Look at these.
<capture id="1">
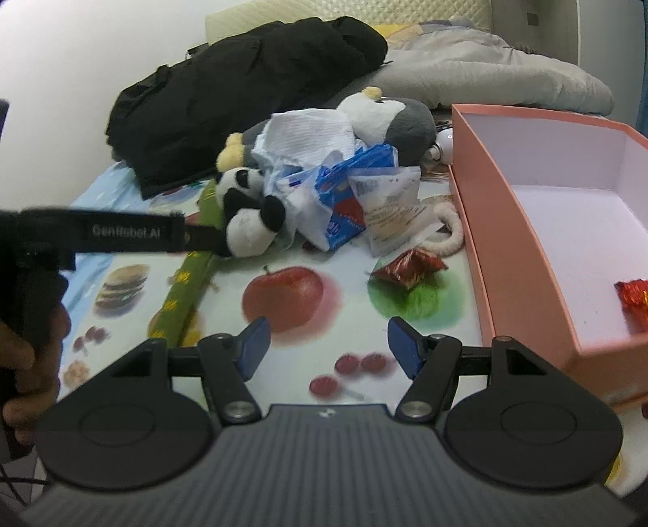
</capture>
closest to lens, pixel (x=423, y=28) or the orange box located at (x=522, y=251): The orange box located at (x=522, y=251)
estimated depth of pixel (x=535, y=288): 12.4 cm
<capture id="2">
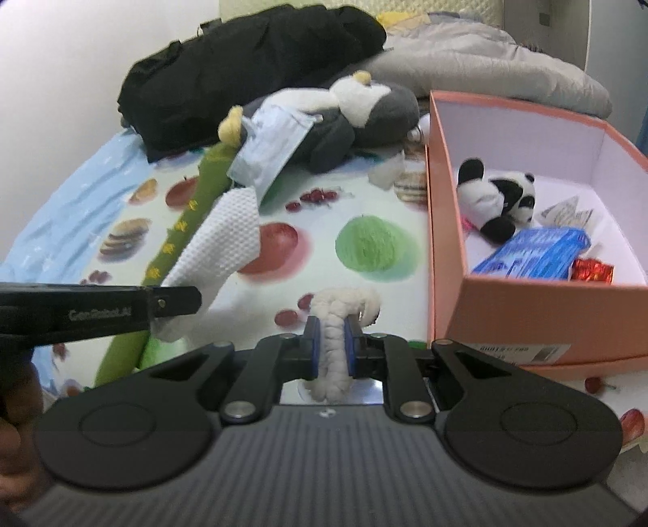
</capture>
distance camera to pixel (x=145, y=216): 42.9 cm
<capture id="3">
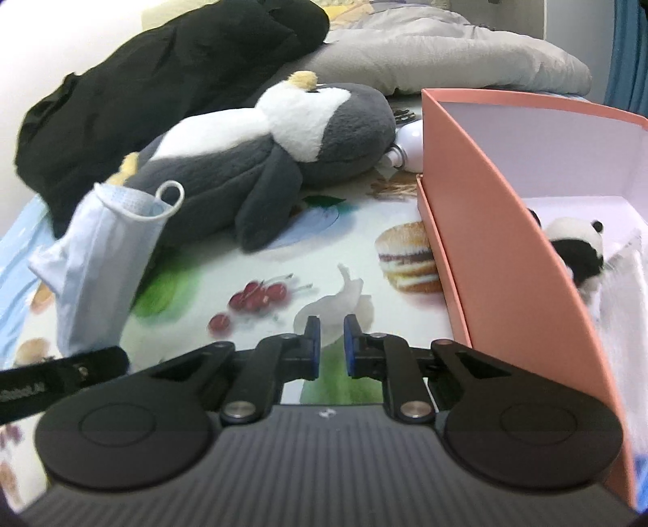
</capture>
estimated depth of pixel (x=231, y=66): 35.3 cm
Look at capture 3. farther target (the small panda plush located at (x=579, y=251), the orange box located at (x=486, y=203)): The small panda plush
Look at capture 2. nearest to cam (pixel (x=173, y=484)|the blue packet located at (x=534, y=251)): Pixel (x=173, y=484)
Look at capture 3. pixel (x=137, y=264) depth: 15.3 cm
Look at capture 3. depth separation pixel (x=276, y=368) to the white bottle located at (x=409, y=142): 22.6 cm
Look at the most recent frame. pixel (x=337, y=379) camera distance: 18.1 cm
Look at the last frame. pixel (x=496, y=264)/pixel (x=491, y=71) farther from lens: Pixel (x=491, y=71)
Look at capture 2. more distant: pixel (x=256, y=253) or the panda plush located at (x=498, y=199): The panda plush located at (x=498, y=199)
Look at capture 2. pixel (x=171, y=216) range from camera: 41.6 cm
